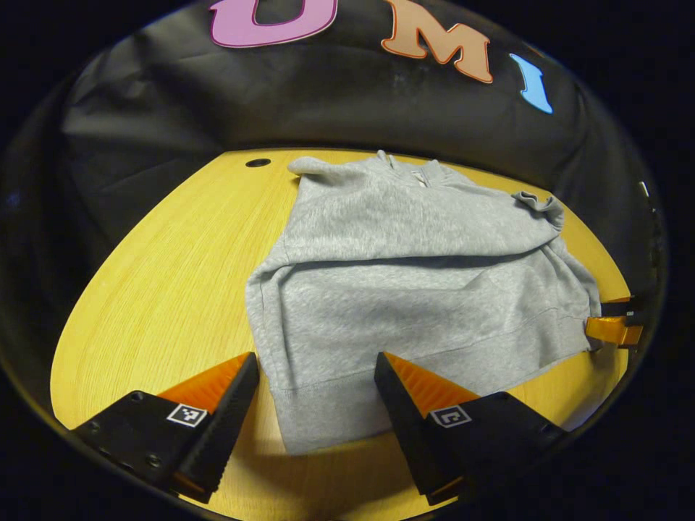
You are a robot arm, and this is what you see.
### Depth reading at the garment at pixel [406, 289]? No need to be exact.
18 cm.

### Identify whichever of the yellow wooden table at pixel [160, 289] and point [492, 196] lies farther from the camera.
Point [492, 196].

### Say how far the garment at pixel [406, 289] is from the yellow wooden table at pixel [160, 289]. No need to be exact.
22 cm.

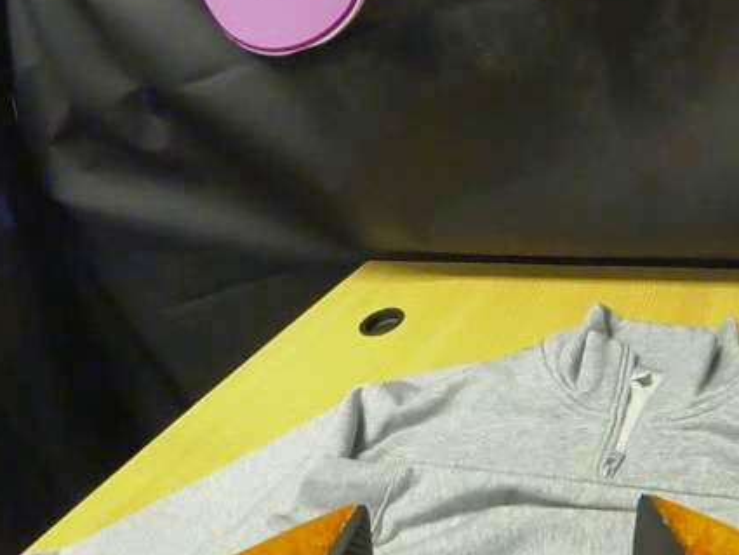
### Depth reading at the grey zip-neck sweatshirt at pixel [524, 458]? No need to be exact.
36 cm.

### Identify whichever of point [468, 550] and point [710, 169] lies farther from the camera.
Point [710, 169].

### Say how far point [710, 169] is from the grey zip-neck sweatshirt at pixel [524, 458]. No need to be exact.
32 cm.

